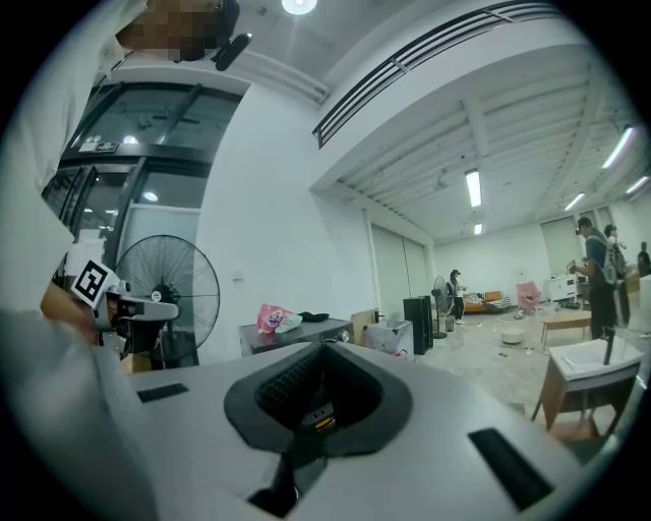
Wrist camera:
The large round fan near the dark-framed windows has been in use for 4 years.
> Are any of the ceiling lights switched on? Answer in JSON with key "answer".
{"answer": "yes"}
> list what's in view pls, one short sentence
A white table with a black angular object on it, a large round fan, a pink and white bag, a black and white marker on a device, a few people, a pink chair, smaller tables, ceiling lights and a balcony railing.
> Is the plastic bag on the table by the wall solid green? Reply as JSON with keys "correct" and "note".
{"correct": false, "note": "The bag is pink and white, not solid green."}
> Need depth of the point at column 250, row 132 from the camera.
1519 millimeters
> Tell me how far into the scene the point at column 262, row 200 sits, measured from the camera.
1526 millimeters
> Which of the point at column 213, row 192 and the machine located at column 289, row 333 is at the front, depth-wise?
The machine located at column 289, row 333
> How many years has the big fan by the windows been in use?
4 years
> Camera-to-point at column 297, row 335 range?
722 millimeters
